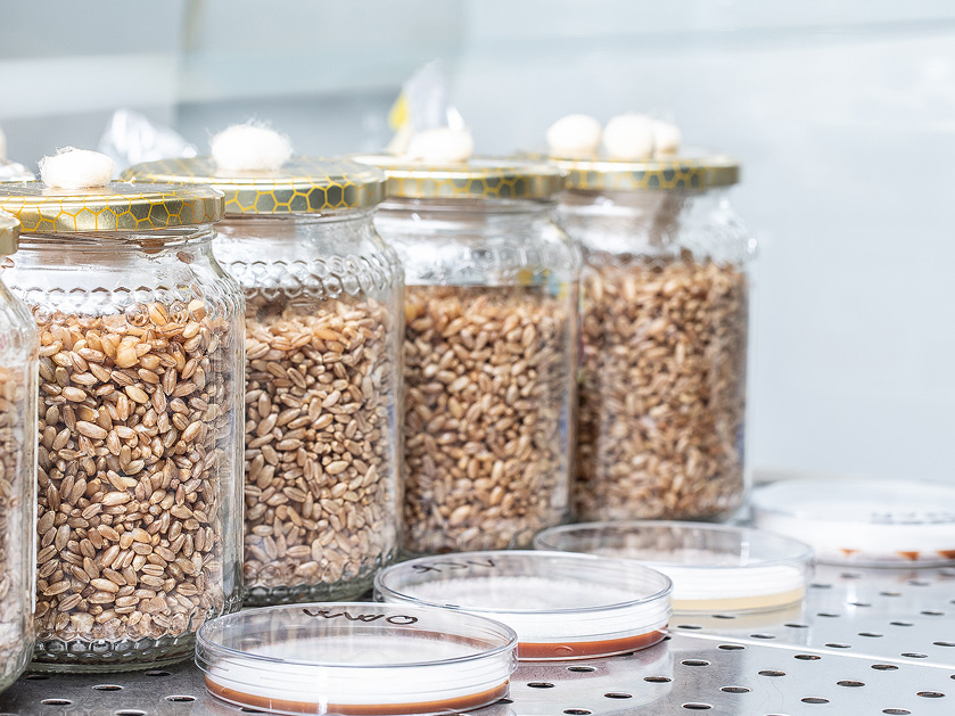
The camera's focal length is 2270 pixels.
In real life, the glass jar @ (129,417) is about 14.1 centimeters long.
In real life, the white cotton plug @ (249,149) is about 2.6 centimeters long.
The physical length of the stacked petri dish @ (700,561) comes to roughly 9.5 centimeters.
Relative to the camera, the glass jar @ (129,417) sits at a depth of 65.8 centimeters.
